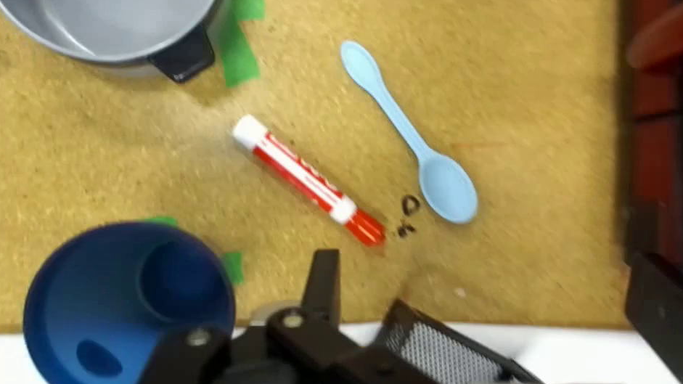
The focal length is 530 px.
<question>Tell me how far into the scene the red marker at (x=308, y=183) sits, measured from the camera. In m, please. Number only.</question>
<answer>0.352</answer>
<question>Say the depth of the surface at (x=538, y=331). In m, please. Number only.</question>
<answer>0.376</answer>
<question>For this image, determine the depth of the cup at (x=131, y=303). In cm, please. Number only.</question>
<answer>33.3</answer>
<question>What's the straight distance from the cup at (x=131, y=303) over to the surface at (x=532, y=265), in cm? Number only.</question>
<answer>27.0</answer>
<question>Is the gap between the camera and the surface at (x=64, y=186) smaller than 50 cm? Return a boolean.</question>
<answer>true</answer>
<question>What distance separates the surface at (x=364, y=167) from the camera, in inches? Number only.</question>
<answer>14.4</answer>
